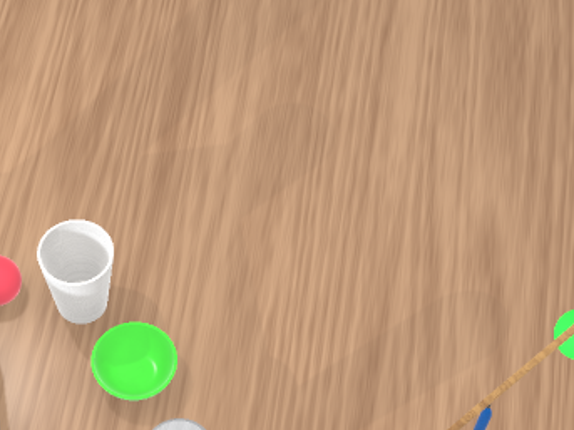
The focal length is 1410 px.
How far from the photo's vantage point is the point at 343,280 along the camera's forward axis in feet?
5.063

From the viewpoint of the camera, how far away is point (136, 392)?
145.0 cm

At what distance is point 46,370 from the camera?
1462 mm

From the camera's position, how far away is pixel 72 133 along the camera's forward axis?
5.333 ft

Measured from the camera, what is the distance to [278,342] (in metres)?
1.497

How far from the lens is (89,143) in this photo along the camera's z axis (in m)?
1.619
